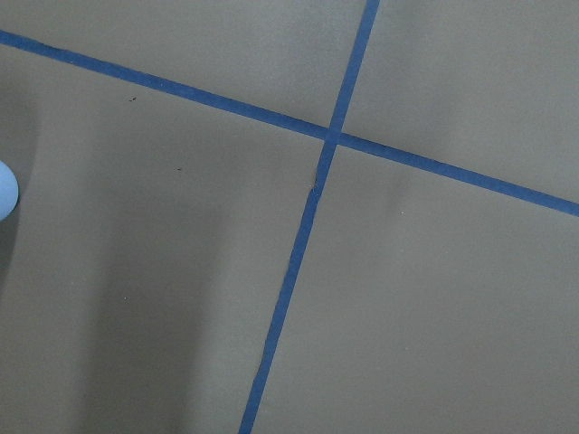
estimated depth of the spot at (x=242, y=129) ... 33.0 centimeters
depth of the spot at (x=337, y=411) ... 34.5 centimeters
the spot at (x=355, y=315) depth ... 34.2 centimeters
